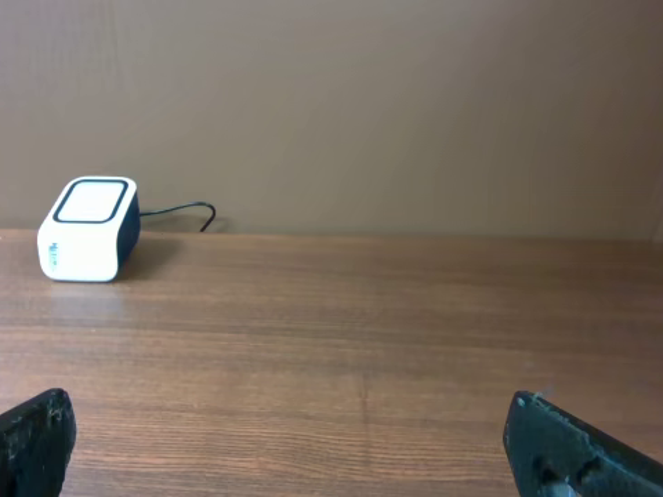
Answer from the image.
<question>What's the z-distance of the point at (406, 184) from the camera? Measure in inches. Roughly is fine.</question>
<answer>25 inches or so.</answer>
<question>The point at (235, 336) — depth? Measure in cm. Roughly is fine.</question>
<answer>Estimated at 41 centimetres.</answer>
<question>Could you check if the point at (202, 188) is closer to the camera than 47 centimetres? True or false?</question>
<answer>false</answer>
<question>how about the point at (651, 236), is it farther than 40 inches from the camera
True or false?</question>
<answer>false</answer>
